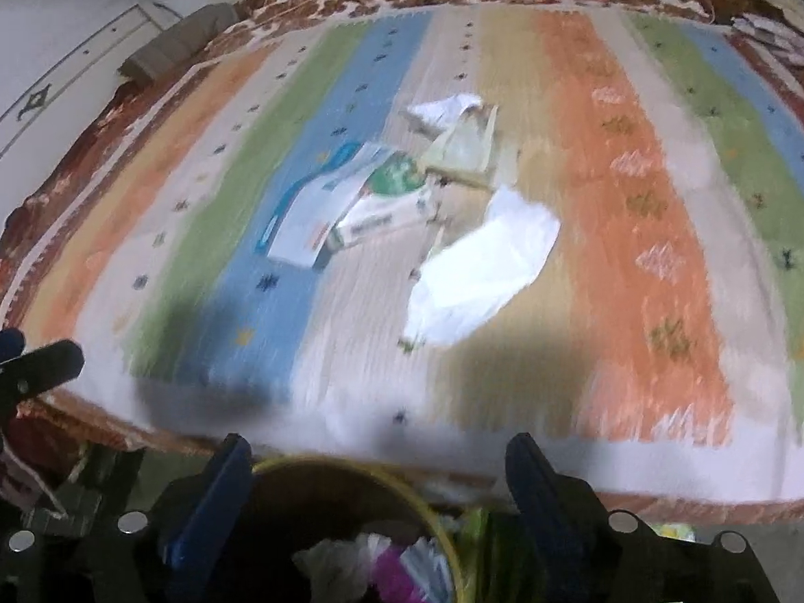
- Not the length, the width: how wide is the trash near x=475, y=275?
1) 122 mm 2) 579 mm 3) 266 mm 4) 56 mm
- 4)
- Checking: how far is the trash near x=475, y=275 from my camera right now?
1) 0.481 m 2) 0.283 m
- 2)
